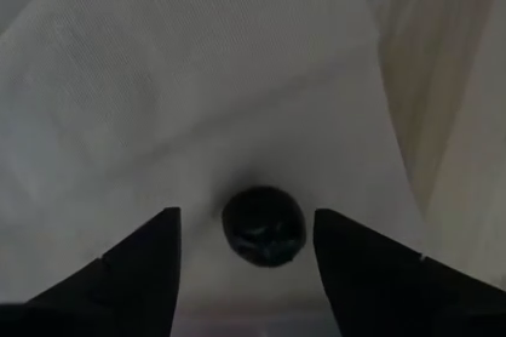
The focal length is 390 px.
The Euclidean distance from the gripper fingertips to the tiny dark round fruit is 0.4 centimetres.
